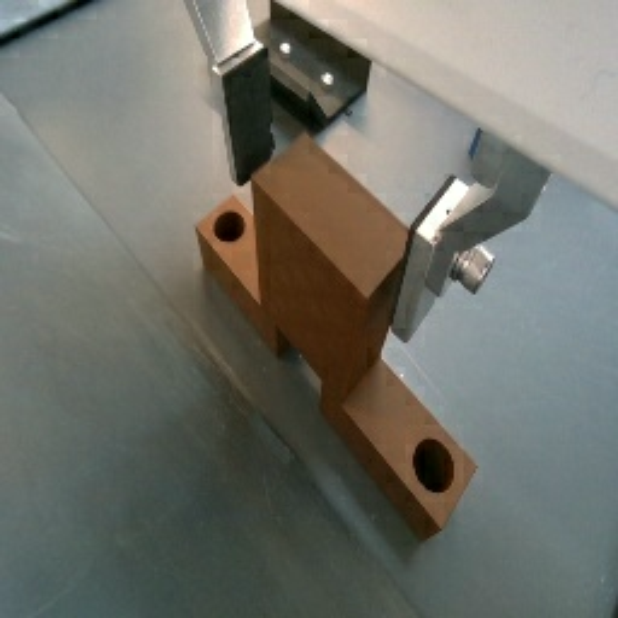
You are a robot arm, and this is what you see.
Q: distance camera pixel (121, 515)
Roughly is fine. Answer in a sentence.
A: As far as I can tell, pixel (121, 515) is 12 centimeters from the camera.
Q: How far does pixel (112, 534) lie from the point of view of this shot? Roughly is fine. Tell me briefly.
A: The depth of pixel (112, 534) is 11 centimeters.
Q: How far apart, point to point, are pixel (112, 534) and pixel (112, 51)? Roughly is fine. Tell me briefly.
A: From pixel (112, 534) to pixel (112, 51) it is 36 centimeters.
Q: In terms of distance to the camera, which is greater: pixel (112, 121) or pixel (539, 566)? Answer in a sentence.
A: Looking at pixel (112, 121) and pixel (539, 566), the one further back is pixel (112, 121).
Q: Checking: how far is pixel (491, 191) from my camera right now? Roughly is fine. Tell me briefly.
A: Pixel (491, 191) is at a depth of 9 centimeters.
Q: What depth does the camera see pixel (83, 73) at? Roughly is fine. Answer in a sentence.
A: In this image, the depth of pixel (83, 73) is roughly 34 centimeters.
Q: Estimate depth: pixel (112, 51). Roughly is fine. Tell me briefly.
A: The distance between the lens and pixel (112, 51) is 35 centimeters.
